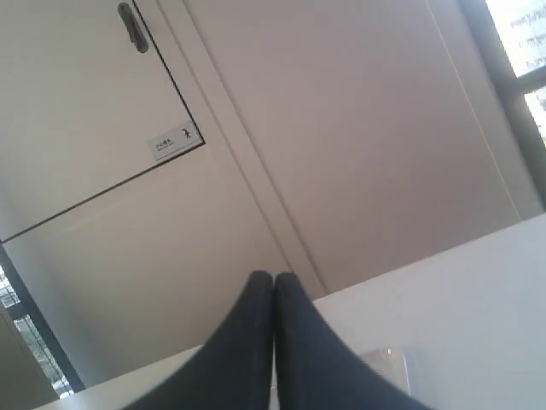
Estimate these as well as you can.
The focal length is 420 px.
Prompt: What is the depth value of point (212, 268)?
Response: 113.7 cm

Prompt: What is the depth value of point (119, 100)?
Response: 110.7 cm

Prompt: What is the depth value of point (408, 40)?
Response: 95.6 cm

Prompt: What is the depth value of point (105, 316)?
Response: 122.6 cm

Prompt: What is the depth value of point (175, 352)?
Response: 121.1 cm

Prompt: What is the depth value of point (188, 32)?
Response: 104.3 cm

